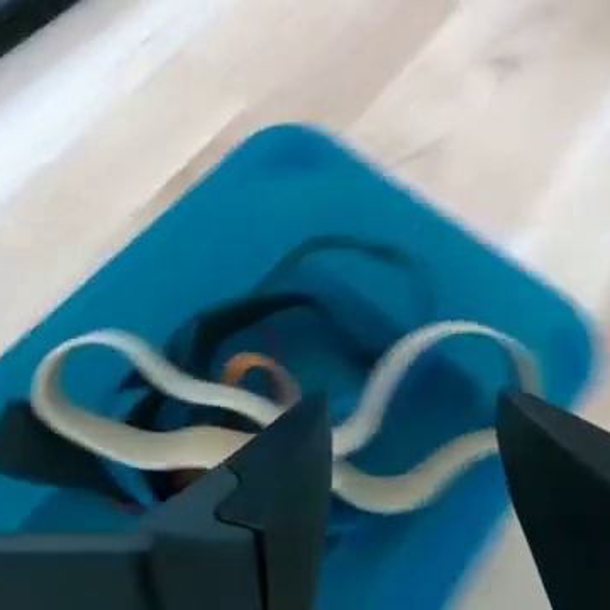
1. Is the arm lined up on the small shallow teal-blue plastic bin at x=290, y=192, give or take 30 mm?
no
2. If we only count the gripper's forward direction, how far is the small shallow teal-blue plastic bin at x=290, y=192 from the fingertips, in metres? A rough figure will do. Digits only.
0.10
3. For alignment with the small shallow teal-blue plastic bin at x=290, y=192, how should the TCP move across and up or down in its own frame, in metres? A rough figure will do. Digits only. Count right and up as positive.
(-0.04, 0.03)
